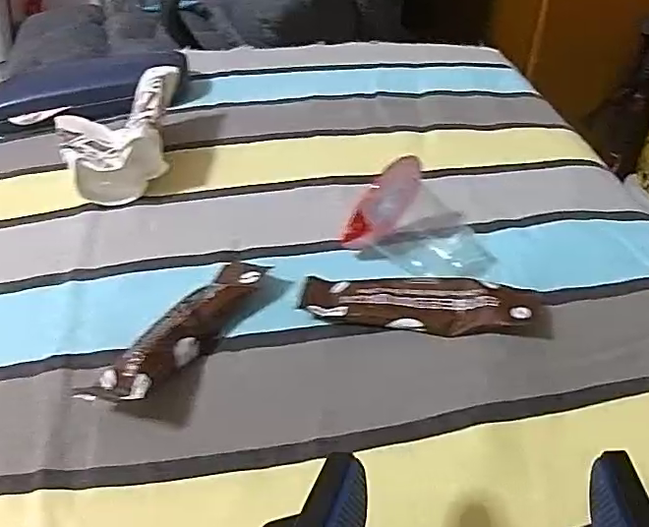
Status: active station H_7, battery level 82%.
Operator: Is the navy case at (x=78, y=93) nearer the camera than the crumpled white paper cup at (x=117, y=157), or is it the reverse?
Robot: The crumpled white paper cup
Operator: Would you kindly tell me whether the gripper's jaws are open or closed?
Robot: The gripper's jaws are open.
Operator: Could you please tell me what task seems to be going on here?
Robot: The gripper seems to be about to pick up or tidy items on the striped cloth.
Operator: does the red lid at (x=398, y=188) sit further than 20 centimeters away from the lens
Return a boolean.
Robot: True
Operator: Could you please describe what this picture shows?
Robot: A gripper is held over a striped cloth surface with two brown wrapped packets, a clear plastic item with a red part, a crumpled white item and a dark blue case on it.
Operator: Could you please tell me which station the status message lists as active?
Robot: Station H_7
